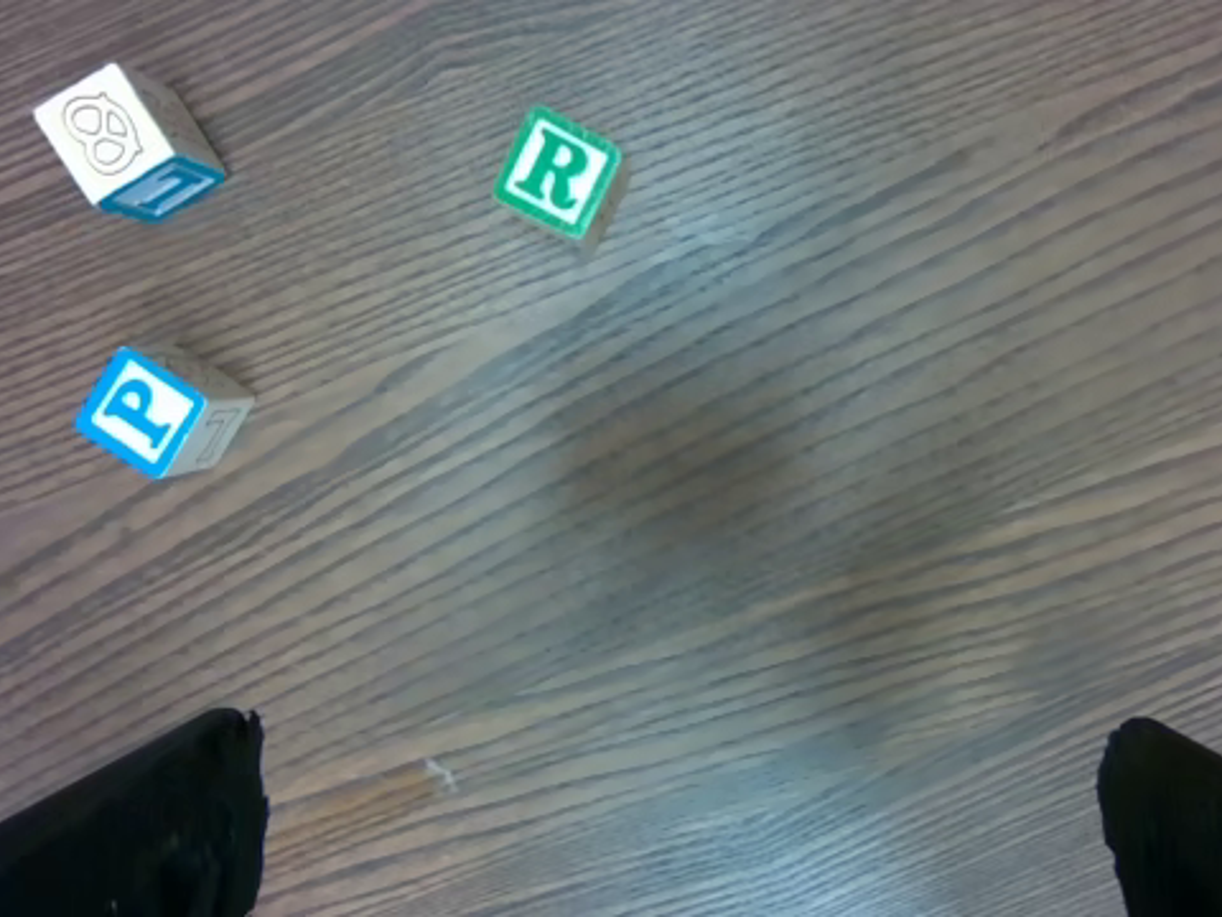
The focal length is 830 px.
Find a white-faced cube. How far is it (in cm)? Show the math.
Pixel: (115, 123)
Endpoints: (74, 180), (185, 109)
Span in the image = sqrt((185 - 74)^2 + (180 - 109)^2) = 132 px
Actual span ≈ 3.9 cm
Depth = focal length * actual span / span in the image = 830 * 3.9 / 132 = 24.5 cm
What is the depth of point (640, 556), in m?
0.28
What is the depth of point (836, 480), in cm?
28.1
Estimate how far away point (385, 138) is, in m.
0.27
